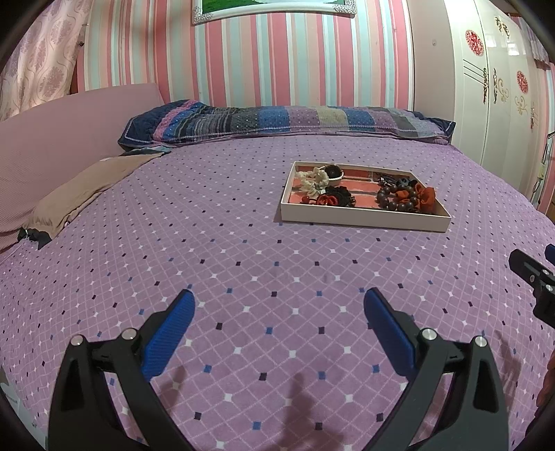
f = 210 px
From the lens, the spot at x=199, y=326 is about 20cm away.
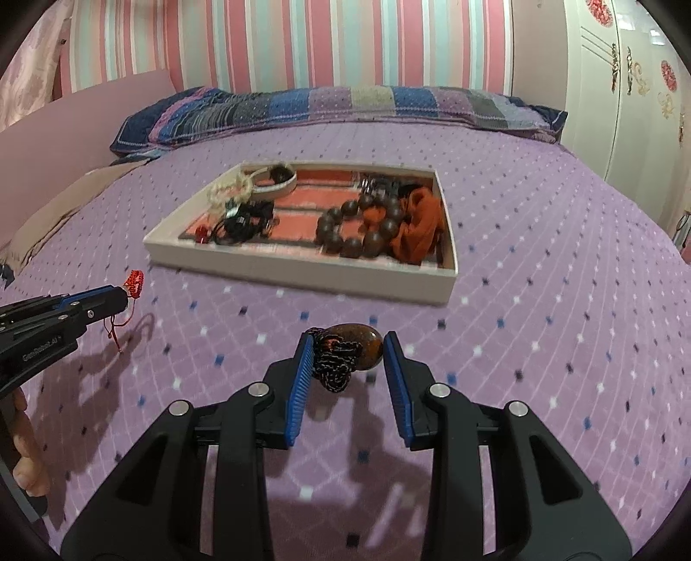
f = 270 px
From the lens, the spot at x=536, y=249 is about 26cm away.
